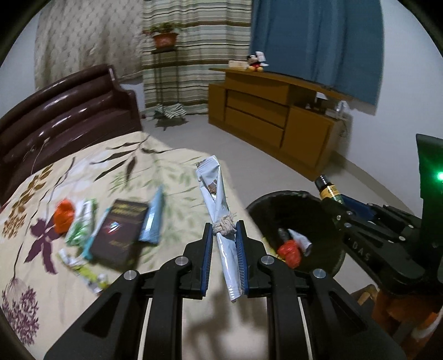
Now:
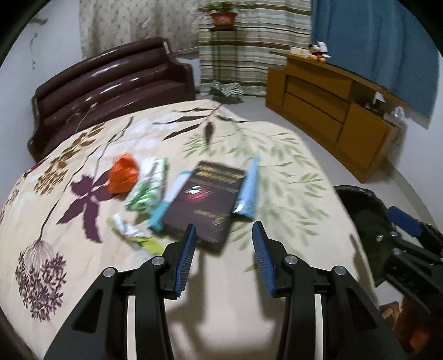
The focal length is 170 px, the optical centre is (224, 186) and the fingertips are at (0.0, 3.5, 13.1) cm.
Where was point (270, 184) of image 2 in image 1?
[173, 210]
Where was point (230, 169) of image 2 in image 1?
[137, 204]
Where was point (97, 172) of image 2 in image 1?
[48, 215]
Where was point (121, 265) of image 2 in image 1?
[71, 289]
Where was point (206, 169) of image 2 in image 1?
[118, 206]
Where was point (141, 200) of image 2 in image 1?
[75, 237]
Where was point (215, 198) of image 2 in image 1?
[124, 230]
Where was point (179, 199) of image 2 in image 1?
[99, 233]
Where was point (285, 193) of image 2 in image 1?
[187, 216]
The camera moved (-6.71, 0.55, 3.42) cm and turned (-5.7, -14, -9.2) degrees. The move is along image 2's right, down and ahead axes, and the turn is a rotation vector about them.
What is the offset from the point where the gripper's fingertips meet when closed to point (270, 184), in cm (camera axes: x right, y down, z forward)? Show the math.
Same point in image 1: (173, 210)
Lens distortion: small
With the camera's turn undone = (173, 210) rotated by (5.7, 14, 9.2) degrees = (214, 187)
Shift in x = 214 - 270 = -56 px
Pixels from centre = 214 - 224 = -10 px
Depth = (focal length · move right - pixels from centre · move ahead) / shift = (170 · (-6.71) - (-10) · 3.42) / (-56) = (-1140.7 - (-34.2)) / (-56) = -1106.5 / (-56) = 19.8 cm
Right of the camera ≈ 5.6 cm
Down from the camera ≈ -0.2 cm
From the fingertips = (right, down, depth) - fingertips = (5.6, -0.2, 19.8) - (0.0, 3.5, 13.1) = (5.6, -3.7, 6.7) cm
If I closed now, would that point be between the fingertips? no
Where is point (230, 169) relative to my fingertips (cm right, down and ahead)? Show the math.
Same point in image 1: (137, 204)
Lens distortion: too large to triangulate
Depth by eye ≈ 17.9 cm
Right of the camera = (x - centre x) · depth / focal length = (230 - 224) · 17.9 / 170 = 0.6 cm
Down from the camera = (y - centre y) · depth / focal length = (169 - 186) · 17.9 / 170 = -1.8 cm
From the fingertips = (right, down, depth) - fingertips = (0.6, -1.8, 17.9) - (0.0, 3.5, 13.1) = (0.6, -5.3, 4.8) cm
If I closed now, would that point be between the fingertips? no
